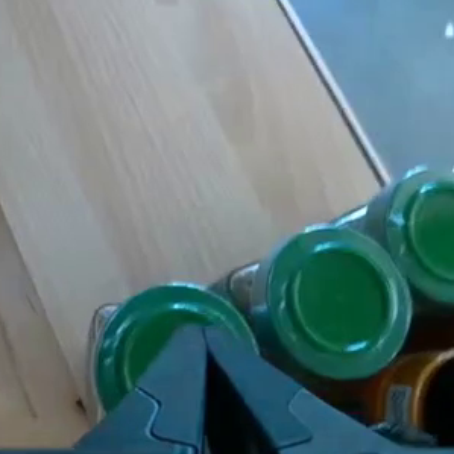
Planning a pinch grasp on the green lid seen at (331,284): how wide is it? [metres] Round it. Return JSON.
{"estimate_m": 0.04}
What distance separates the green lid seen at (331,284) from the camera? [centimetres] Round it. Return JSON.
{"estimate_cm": 14}
